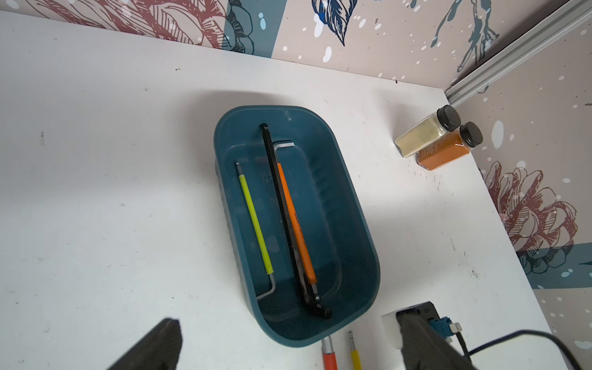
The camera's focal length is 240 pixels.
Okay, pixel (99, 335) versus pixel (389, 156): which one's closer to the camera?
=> pixel (99, 335)
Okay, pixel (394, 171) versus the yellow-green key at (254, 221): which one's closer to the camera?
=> yellow-green key at (254, 221)
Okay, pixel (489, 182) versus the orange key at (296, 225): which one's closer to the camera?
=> orange key at (296, 225)
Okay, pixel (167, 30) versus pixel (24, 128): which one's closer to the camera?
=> pixel (24, 128)
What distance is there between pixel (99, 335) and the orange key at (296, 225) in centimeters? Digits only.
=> 22.0
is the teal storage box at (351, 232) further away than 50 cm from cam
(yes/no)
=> No.
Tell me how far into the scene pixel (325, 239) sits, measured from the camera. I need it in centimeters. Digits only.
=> 34.4
